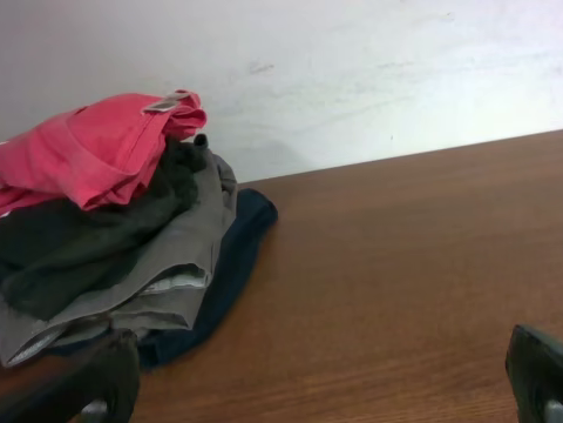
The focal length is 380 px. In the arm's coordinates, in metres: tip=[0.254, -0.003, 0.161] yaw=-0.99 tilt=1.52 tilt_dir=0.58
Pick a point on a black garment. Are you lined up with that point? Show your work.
Black garment: pixel (55, 252)
Where the gripper would land if lowered straight down: below the picture
Gap right in the picture ≈ -0.220 m
Gap up in the picture ≈ 0.174 m
Picture right, in the arm's axes = (cos(yaw), sin(yaw)) = (cos(-0.99), sin(-0.99)) = (0.549, -0.836)
Picture up, in the arm's axes = (-sin(yaw), cos(yaw)) = (0.836, 0.549)
Move = gap right × picture right + gap up × picture up = -0.220 × (0.549, -0.836) + 0.174 × (0.836, 0.549) = (0.025, 0.279) m
New position = tip + move = (0.254, -0.003) + (0.025, 0.279) = (0.279, 0.276) m
Length of the move = √(0.025² + 0.279²) = 0.280 m
Lined up (within 0.02 m)? 0.280 ≥ 0.02, so no
